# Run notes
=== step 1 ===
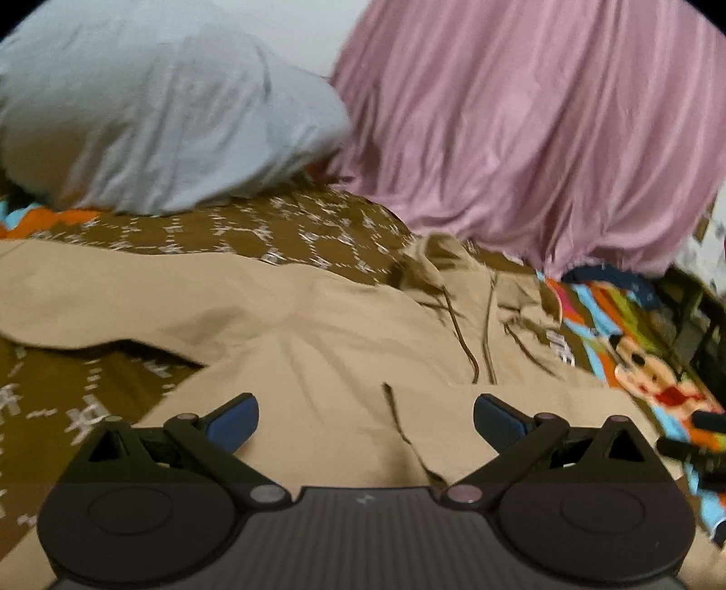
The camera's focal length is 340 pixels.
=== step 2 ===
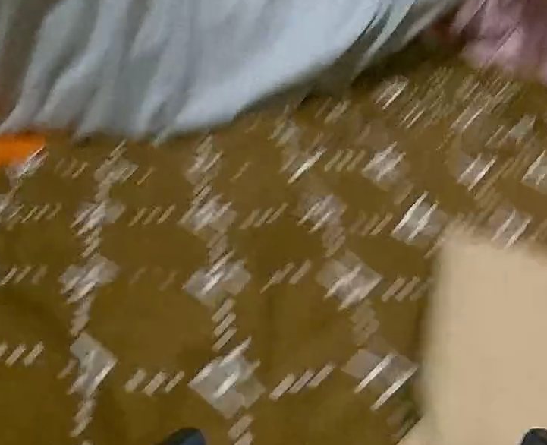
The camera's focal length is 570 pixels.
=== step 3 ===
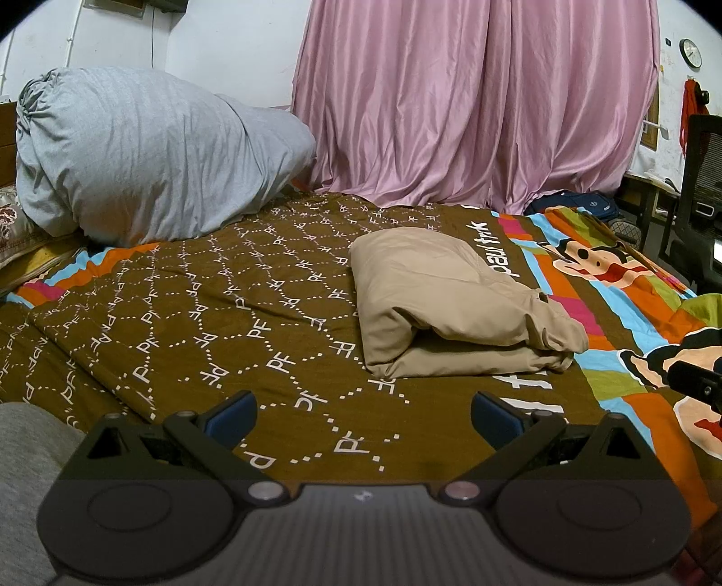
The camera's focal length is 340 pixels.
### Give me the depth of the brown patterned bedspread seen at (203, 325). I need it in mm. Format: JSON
{"result_mm": 387}

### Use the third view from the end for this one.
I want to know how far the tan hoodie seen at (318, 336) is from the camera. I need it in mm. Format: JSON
{"result_mm": 305}

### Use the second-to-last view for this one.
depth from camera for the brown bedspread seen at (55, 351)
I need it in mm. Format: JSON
{"result_mm": 235}

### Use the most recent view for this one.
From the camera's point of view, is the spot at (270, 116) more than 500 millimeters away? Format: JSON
{"result": true}

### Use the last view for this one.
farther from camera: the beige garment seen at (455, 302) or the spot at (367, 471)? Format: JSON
{"result": "beige garment seen at (455, 302)"}

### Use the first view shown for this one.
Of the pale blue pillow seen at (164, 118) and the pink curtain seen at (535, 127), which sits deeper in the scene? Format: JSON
{"result": "pink curtain"}

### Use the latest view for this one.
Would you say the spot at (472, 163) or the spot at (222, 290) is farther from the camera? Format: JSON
{"result": "spot at (472, 163)"}

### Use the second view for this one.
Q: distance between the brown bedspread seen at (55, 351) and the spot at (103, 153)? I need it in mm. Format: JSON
{"result_mm": 215}

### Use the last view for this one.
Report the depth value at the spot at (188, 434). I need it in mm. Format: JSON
{"result_mm": 79}

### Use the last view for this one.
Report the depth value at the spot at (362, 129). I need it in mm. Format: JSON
{"result_mm": 1217}

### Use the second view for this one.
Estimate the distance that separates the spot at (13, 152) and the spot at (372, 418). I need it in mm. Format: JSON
{"result_mm": 339}

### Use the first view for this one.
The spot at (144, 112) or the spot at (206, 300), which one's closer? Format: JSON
{"result": "spot at (206, 300)"}

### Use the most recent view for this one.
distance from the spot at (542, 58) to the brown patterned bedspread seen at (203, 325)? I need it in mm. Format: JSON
{"result_mm": 1654}

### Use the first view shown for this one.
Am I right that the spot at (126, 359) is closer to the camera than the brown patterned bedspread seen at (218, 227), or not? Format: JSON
{"result": true}

